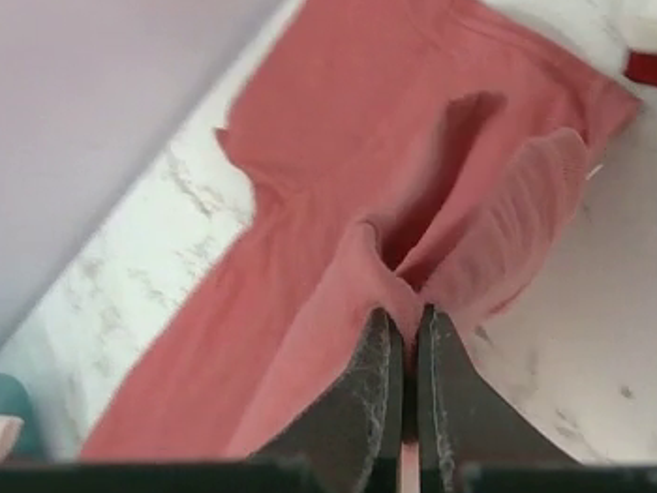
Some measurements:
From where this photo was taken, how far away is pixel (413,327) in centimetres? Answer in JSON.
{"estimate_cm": 13.4}
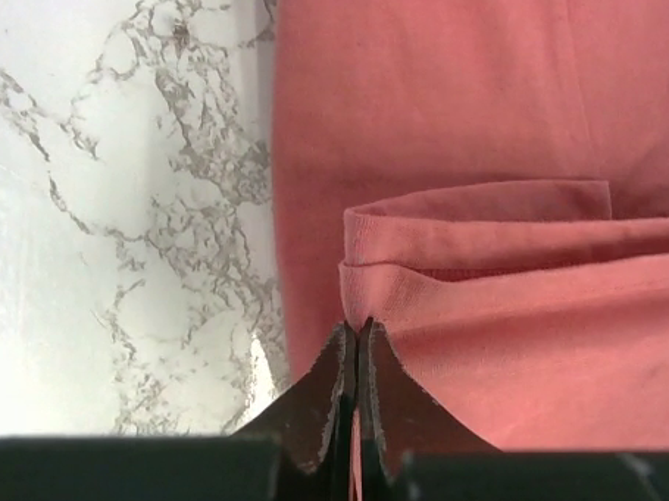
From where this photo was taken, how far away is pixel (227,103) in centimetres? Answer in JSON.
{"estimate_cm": 17.5}
